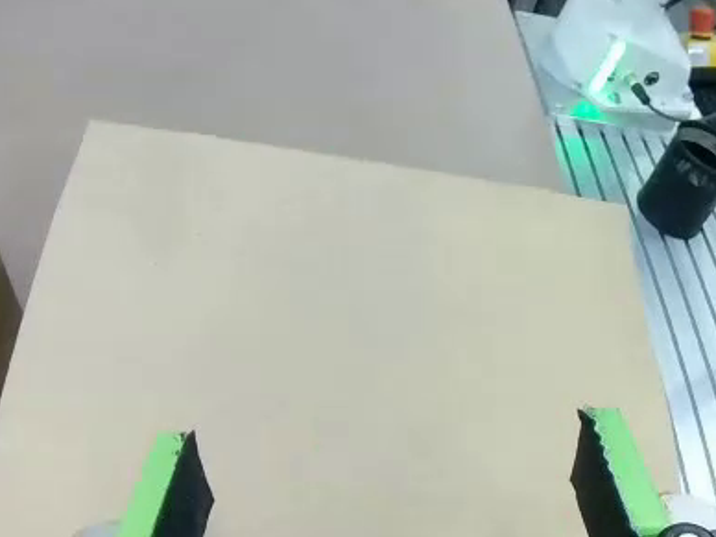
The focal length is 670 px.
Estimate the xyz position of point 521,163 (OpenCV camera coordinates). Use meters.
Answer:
(0.109, -0.070, 0.433)

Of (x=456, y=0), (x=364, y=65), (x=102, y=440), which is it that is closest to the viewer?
(x=102, y=440)

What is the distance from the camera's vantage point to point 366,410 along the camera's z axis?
0.232 metres

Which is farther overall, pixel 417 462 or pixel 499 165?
pixel 499 165

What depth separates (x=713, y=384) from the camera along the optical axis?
19.31 inches

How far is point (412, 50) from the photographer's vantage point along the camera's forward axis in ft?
1.688

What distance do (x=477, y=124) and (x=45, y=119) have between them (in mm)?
308

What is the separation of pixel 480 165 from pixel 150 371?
0.272 m

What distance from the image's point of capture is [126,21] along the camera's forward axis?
0.526 metres

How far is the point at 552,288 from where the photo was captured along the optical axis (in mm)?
274

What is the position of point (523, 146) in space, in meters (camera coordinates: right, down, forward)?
(0.113, -0.084, 0.446)

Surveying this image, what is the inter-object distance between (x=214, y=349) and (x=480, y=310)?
10.5cm

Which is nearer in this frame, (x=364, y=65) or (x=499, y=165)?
(x=499, y=165)

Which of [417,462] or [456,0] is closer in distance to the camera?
[417,462]

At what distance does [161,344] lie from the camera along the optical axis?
24.1 centimetres

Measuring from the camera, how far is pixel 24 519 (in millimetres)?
193

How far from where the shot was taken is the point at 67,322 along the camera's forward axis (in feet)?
0.794

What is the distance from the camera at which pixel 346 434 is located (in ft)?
0.740

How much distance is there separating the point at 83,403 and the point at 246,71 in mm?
326

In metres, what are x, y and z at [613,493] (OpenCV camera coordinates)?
(0.045, 0.040, 0.108)

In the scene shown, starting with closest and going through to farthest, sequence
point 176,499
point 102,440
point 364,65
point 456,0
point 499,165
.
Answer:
point 176,499 < point 102,440 < point 499,165 < point 364,65 < point 456,0

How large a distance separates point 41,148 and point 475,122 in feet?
0.989

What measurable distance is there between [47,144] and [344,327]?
28.5 centimetres
